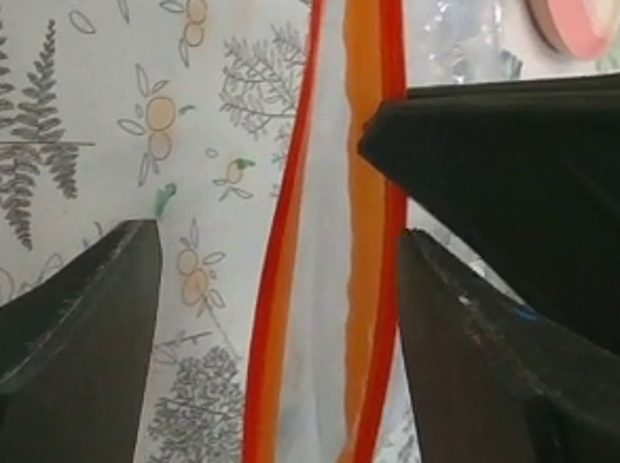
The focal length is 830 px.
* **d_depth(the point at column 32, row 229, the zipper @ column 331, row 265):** 5.4 cm
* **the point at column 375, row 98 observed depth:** 15.7 cm
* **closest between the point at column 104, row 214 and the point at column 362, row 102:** the point at column 362, row 102
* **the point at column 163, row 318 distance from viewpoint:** 27.0 cm
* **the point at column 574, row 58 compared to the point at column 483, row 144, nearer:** the point at column 483, row 144
